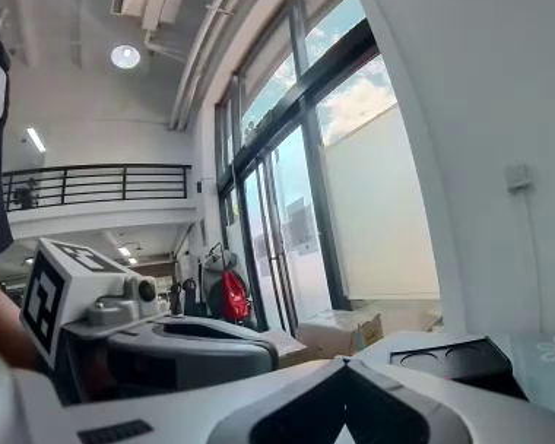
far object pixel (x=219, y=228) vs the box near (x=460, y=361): Pixel (x=219, y=228).
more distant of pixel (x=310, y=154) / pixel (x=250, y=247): Pixel (x=250, y=247).
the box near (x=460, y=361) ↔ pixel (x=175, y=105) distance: 565 centimeters.
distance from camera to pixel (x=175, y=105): 455 centimeters.
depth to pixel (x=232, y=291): 268 centimeters.
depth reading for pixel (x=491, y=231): 53 centimeters.
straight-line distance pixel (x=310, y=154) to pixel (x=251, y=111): 187 centimeters.
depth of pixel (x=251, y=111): 328 centimeters.
